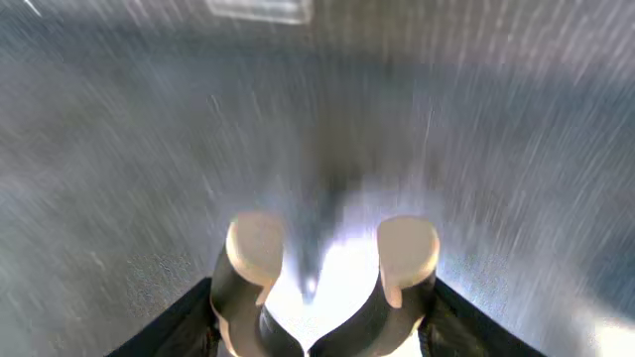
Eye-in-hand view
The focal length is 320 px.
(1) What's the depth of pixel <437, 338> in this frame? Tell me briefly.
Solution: Pixel <437, 338> is at a depth of 8.8 cm.
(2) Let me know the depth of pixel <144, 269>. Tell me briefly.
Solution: The scene depth at pixel <144, 269> is 23.2 cm.
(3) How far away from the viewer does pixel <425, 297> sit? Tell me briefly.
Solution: The photo places pixel <425, 297> at a depth of 8.0 cm.
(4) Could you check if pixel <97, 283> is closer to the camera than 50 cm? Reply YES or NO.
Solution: YES
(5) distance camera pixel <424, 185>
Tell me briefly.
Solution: The depth of pixel <424, 185> is 22.1 cm.
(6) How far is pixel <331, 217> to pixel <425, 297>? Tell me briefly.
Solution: Between pixel <331, 217> and pixel <425, 297>, the distance is 14.6 cm.
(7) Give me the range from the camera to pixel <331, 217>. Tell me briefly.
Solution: The depth of pixel <331, 217> is 22.5 cm.
